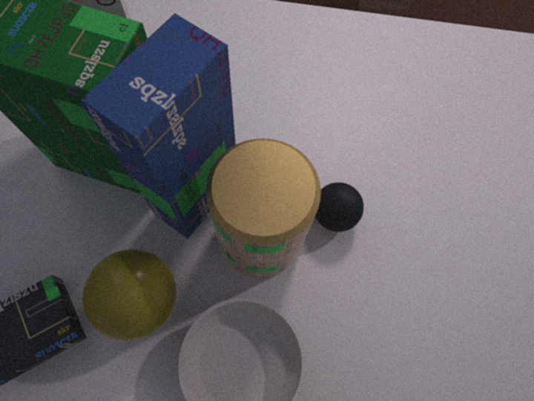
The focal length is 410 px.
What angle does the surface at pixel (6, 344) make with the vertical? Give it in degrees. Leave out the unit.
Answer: 90
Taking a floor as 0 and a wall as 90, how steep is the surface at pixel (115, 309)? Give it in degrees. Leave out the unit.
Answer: 25
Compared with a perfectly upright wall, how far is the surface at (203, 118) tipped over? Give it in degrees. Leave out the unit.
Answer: 0
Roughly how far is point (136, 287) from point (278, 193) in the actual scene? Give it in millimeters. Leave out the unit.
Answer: 117
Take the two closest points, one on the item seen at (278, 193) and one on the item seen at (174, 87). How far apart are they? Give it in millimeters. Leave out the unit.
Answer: 13
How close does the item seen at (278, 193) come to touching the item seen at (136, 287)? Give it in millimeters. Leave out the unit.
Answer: 42
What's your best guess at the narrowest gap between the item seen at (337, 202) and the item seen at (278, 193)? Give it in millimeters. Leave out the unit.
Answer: 11
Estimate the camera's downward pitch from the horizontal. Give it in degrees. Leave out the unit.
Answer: 68
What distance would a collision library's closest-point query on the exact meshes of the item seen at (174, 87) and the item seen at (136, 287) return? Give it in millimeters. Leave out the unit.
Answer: 29
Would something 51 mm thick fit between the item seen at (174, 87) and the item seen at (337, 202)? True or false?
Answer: True
